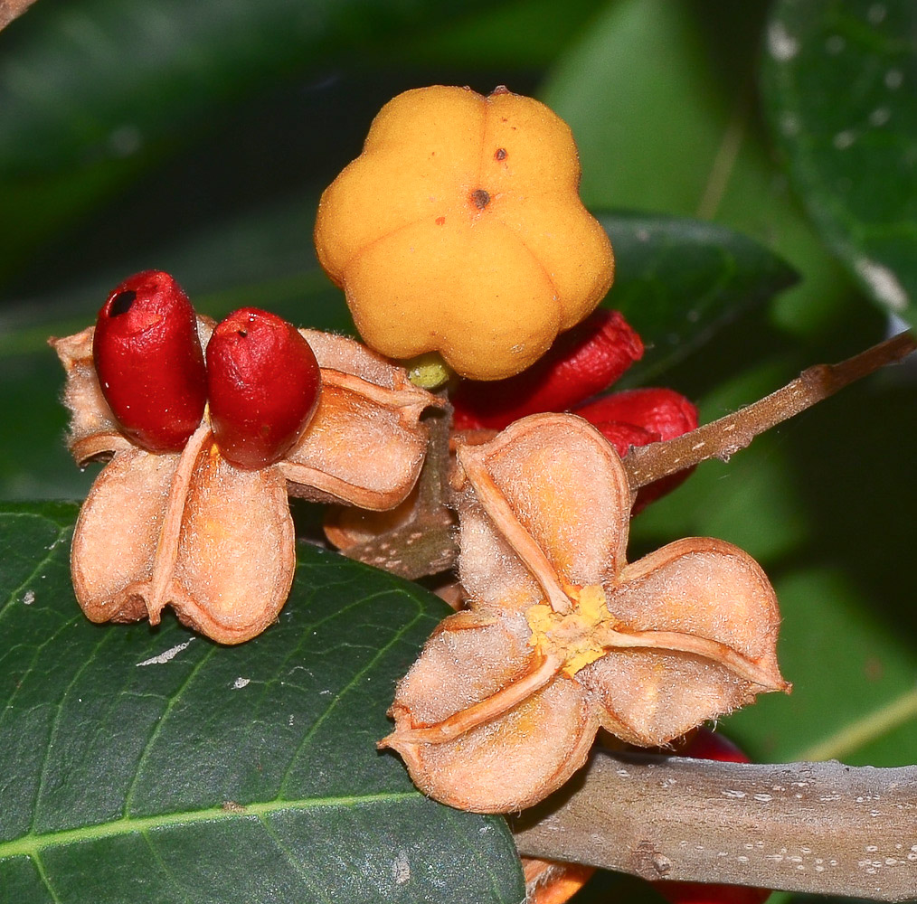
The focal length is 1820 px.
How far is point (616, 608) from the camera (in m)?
0.117
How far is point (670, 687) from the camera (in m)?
0.115
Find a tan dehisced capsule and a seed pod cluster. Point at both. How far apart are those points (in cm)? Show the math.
Tan dehisced capsule: at (572, 626), depth ≈ 11.4 cm
Seed pod cluster: at (219, 457), depth ≈ 11.9 cm
Difference in the image plane ≈ 2.5 cm
Depth difference = 11.9 − 11.4 = 0.5 cm
Straight-line distance = √(difference in the image plane² + depth difference²) = √(2.5² + 0.5²) = 2.5 cm
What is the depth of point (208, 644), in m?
0.120
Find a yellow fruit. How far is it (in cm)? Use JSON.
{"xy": [464, 232], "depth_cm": 11.2}
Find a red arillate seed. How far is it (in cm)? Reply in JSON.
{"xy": [553, 375], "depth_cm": 13.1}
